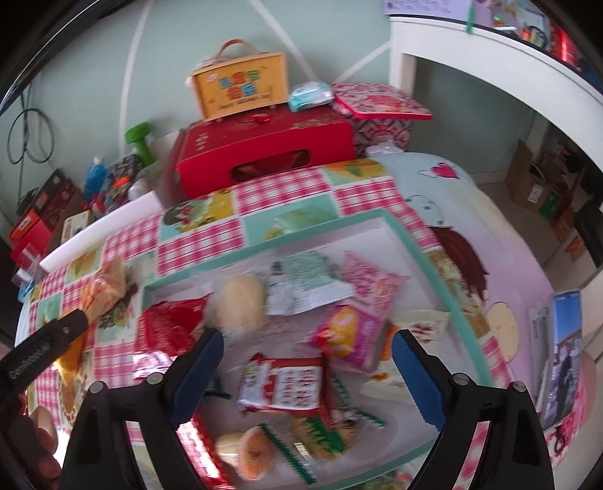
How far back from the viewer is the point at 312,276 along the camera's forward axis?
0.191m

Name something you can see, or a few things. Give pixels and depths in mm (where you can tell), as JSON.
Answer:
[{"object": "red pack", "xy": [169, 328], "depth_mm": 149}, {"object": "round bun", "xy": [237, 305], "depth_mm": 187}, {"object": "white shelf", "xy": [490, 48]}, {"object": "red-and-white pack", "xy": [286, 384], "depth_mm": 149}, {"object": "green-and-white pack", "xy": [301, 286], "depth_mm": 187}, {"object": "tray", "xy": [426, 256]}]

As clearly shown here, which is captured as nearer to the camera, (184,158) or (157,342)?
(157,342)

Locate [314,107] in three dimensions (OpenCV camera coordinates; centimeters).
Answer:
(2.2, -36.4, 44.3)

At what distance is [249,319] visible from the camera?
18.3 cm

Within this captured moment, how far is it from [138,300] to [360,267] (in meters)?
0.274

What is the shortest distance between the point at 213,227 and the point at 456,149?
1.046 m

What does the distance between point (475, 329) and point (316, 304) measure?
17.0cm

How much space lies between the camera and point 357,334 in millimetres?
168

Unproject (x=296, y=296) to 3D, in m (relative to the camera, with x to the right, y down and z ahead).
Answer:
(-0.007, 0.025, 0.188)

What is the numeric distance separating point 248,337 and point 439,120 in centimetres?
95.1

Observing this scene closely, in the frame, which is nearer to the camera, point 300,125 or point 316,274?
point 316,274

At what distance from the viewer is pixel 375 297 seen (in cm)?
18.4

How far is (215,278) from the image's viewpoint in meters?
0.246

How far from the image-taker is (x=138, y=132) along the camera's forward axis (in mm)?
394

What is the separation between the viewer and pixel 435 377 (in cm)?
6.7

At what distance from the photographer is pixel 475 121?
25.83 inches

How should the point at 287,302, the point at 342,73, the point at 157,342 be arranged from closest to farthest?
the point at 157,342
the point at 287,302
the point at 342,73
